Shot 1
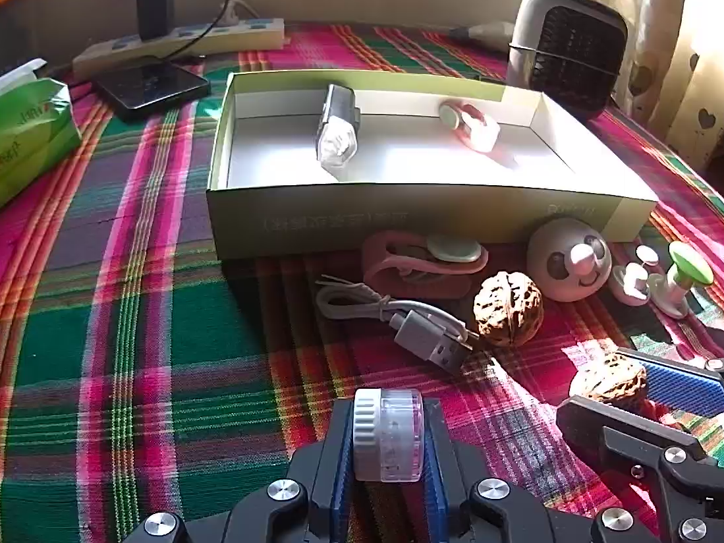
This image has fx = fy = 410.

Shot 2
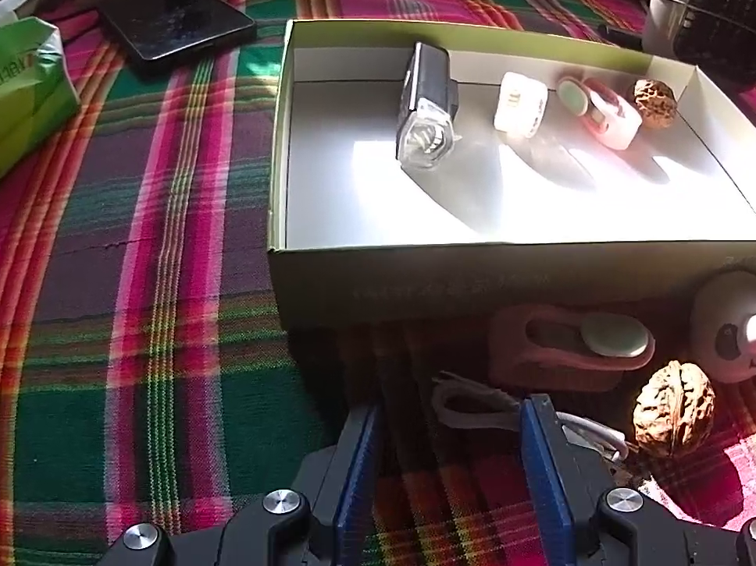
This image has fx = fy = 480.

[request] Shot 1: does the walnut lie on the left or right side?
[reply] Right.
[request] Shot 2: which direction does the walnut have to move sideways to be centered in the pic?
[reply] Left.
